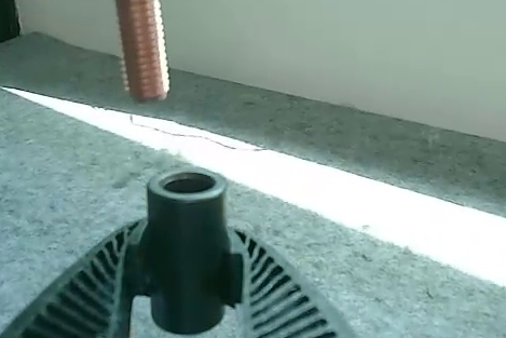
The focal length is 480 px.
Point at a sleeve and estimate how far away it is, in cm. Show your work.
Position in the image: (186, 244)
Opposite edges: (179, 169), (190, 334)
Size in the image = √((190 − 179)² + (334 − 169)²) = 165 px
Physical size ≈ 4.0 cm
Distance from the camera = focal length × physical size ÷ size in the image = 480 × 4.0 ÷ 165 = 11.6 cm
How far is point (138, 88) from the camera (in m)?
0.10
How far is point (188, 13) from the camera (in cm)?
57.6
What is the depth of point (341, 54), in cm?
48.9
